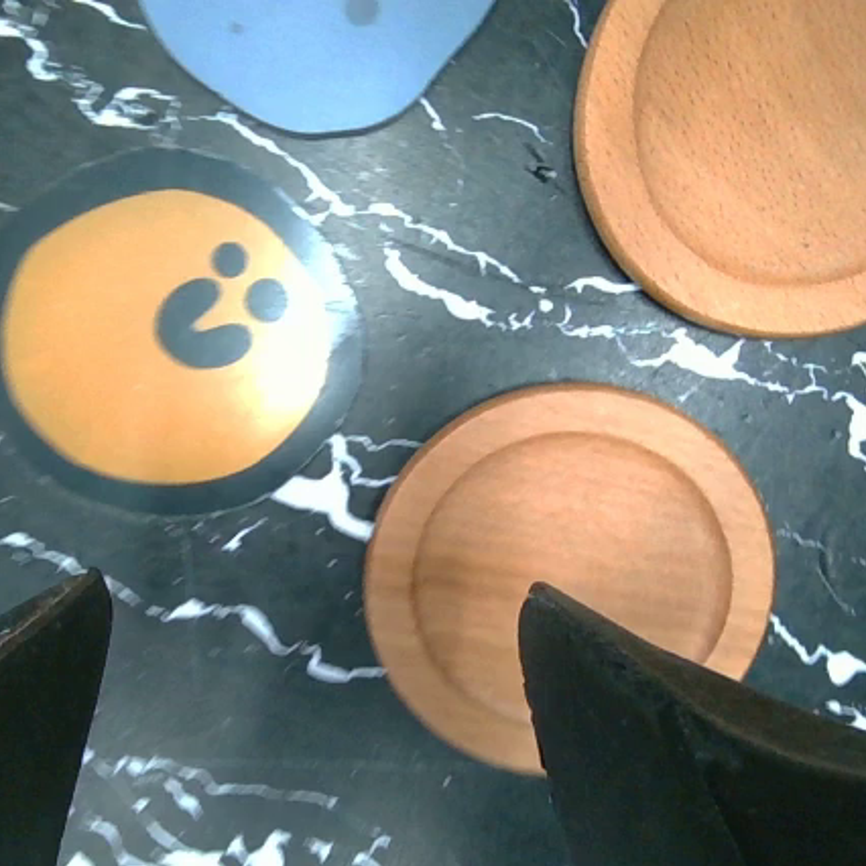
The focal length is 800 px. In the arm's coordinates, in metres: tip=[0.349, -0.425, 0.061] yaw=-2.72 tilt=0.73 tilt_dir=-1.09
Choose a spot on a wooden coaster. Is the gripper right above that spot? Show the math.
Wooden coaster: pixel (592, 492)
Where the gripper would land: (321, 550)
Offset right in the image ≈ 0.059 m
Offset up in the image ≈ 0.015 m
Image right, in the arm's axes = (cos(yaw), sin(yaw)) = (cos(-2.72), sin(-2.72)) = (-0.912, -0.409)
Image up, in the arm's axes = (-sin(yaw), cos(yaw)) = (0.409, -0.912)
Move = offset right * image right + offset up * image up = 0.059 * (-0.912, -0.409) + 0.015 * (0.409, -0.912) = (-0.048, -0.038) m
Goal = tip + move = (0.349, -0.425) + (-0.048, -0.038) = (0.301, -0.463) m
Length of the move = sqrt((-0.048)^2 + (-0.038)^2) = 0.061 m
Lined up (within 0.02 m)? 0.061 >= 0.02, so no
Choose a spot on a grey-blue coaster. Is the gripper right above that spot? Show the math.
Grey-blue coaster: pixel (307, 66)
Where the gripper would land: (321, 550)
Offset right in the image ≈ -0.003 m
Offset up in the image ≈ 0.106 m
Image right, in the arm's axes = (cos(yaw), sin(yaw)) = (cos(-2.72), sin(-2.72)) = (-0.912, -0.409)
Image up, in the arm's axes = (-sin(yaw), cos(yaw)) = (0.409, -0.912)
Move = offset right * image right + offset up * image up = -0.003 * (-0.912, -0.409) + 0.106 * (0.409, -0.912) = (0.046, -0.095) m
Goal = tip + move = (0.349, -0.425) + (0.046, -0.095) = (0.395, -0.520) m
Length of the move = sqrt(0.046^2 + (-0.095)^2) = 0.106 m
Lined up (within 0.02 m)? 0.106 >= 0.02, so no
